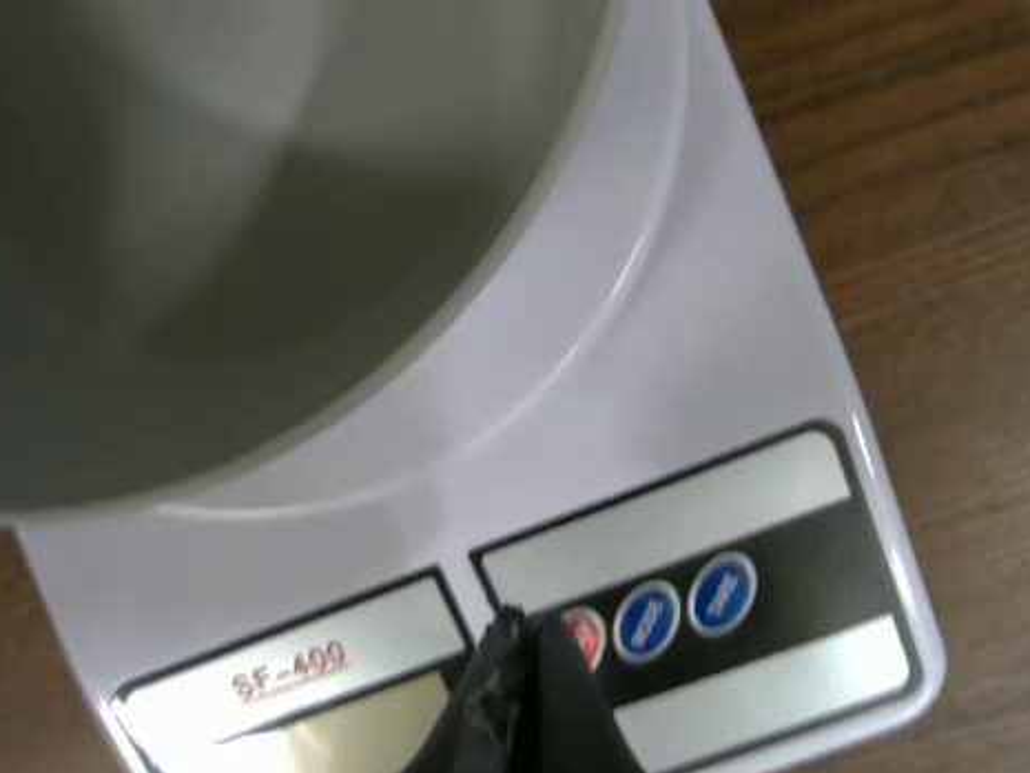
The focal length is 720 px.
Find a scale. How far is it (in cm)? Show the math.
Pixel: (610, 466)
Endpoints: (63, 637), (836, 333)
Span in the image = sqrt((836 - 63)**2 + (637 - 333)**2) = 831 px
Real span ~ 15.1 cm
Depth = focal length * real span / span in the image = 720 * 15.1 / 831 = 13.1 cm
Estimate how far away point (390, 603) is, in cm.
13.0
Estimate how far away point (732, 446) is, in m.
0.124
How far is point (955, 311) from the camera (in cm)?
14.2
